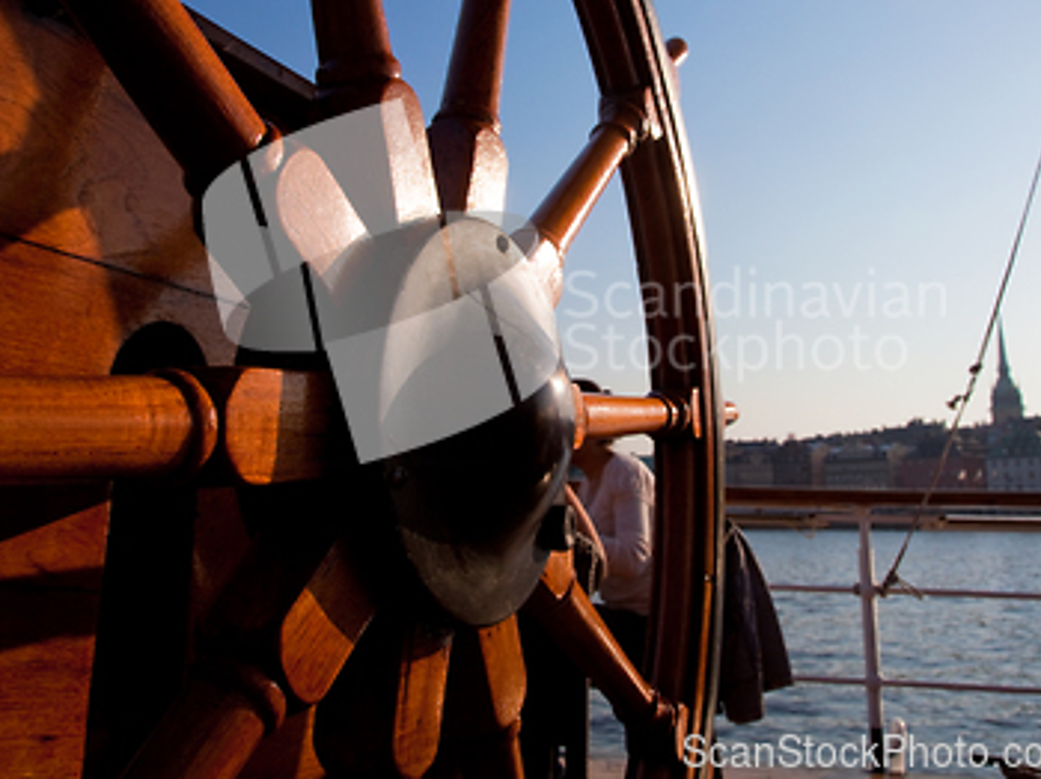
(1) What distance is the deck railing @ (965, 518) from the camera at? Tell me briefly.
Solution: I'd estimate 12.9 ft.
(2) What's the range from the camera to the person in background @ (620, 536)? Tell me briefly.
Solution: It's 11.7 ft away.
